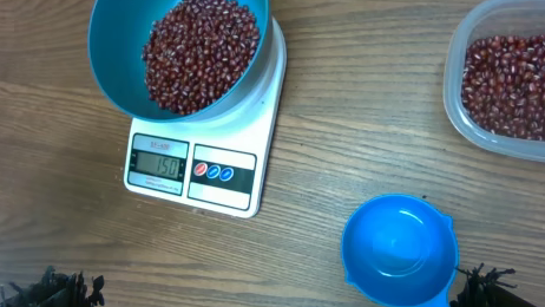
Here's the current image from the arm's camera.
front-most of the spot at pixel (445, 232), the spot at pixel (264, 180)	the spot at pixel (445, 232)
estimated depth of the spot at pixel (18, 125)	48.5cm
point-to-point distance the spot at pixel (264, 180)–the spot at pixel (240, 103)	8.2cm
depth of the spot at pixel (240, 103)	35.2cm
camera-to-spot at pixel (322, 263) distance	35.8cm
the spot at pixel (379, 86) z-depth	36.4cm
